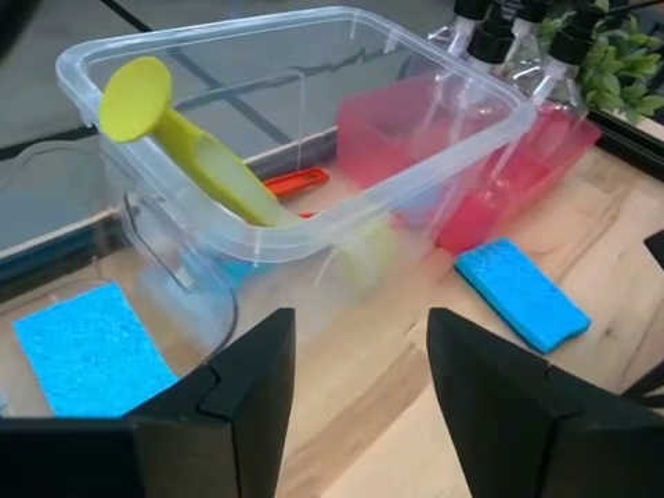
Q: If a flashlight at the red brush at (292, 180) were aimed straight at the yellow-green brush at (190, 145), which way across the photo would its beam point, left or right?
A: left
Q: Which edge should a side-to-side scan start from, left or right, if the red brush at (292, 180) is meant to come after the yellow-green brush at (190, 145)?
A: left
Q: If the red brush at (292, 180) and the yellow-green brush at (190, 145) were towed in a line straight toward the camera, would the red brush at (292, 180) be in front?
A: no
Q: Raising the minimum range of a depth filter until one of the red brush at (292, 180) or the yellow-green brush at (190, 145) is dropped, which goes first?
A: the yellow-green brush
